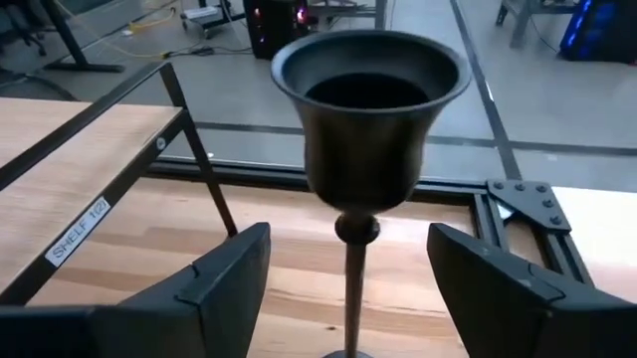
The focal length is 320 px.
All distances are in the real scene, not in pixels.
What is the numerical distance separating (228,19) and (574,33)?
3033mm

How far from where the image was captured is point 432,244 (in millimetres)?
104

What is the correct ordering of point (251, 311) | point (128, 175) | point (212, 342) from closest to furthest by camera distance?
point (212, 342) → point (251, 311) → point (128, 175)

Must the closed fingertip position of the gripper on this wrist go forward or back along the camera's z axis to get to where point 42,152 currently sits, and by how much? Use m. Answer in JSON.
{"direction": "forward", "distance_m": 0.025}

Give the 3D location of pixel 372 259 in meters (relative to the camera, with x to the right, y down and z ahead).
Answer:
(0.044, 0.074, 0.300)

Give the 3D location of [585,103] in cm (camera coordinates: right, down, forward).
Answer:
(170.7, -49.3, 208.8)

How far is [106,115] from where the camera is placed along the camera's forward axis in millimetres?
216

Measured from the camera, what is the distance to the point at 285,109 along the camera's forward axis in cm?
216.2

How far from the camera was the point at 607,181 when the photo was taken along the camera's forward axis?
5.133 ft

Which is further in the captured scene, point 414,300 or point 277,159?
point 277,159

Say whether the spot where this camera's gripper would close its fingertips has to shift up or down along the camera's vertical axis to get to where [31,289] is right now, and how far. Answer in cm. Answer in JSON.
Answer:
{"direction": "down", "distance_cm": 2.8}

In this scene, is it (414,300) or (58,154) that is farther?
(414,300)

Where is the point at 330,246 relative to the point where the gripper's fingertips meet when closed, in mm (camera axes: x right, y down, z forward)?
(-5, 46, 203)

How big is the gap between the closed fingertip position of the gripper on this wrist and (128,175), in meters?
0.141

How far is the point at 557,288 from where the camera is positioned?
0.205 feet

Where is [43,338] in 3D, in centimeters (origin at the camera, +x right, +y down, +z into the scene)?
(-3.1, 1.7, 3.5)

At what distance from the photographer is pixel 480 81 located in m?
2.375

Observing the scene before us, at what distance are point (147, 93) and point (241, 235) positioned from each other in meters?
2.752

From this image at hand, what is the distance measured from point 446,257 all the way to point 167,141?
188 mm

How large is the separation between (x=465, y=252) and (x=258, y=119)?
2091mm

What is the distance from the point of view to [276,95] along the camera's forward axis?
2.305 metres

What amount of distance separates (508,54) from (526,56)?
0.455ft

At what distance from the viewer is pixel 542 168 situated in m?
1.656

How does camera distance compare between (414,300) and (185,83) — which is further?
(185,83)

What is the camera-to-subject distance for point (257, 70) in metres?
2.640

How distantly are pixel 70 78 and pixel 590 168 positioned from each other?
12.384 ft

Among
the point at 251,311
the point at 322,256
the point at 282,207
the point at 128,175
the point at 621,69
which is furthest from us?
the point at 621,69
